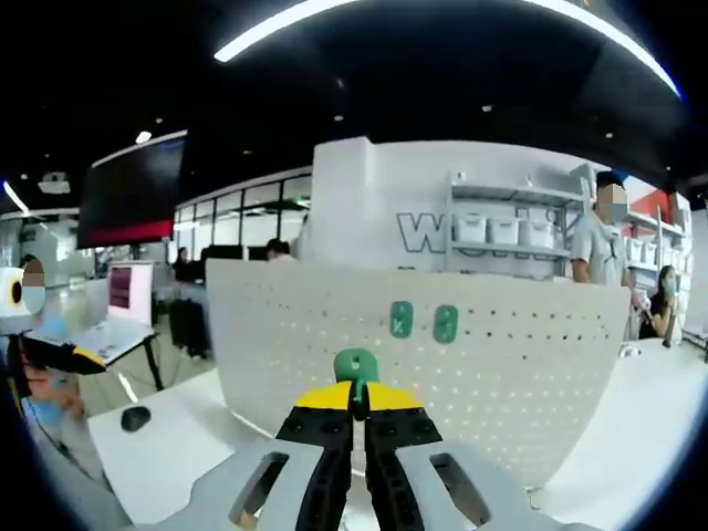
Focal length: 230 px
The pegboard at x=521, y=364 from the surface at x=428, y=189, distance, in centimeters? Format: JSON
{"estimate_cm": 268.1}
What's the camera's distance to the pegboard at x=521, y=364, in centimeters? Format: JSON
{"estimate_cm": 21.2}
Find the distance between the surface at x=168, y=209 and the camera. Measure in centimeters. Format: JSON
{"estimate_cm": 48.5}
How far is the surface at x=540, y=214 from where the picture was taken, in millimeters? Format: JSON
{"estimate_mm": 2053}
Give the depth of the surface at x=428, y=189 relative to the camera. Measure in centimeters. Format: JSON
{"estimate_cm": 256.9}
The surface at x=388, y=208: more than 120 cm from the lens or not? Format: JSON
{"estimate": true}
